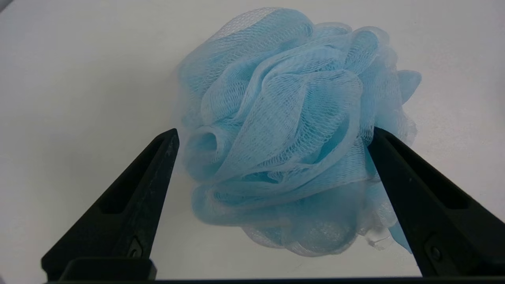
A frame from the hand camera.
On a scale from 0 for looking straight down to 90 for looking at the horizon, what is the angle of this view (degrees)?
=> 10
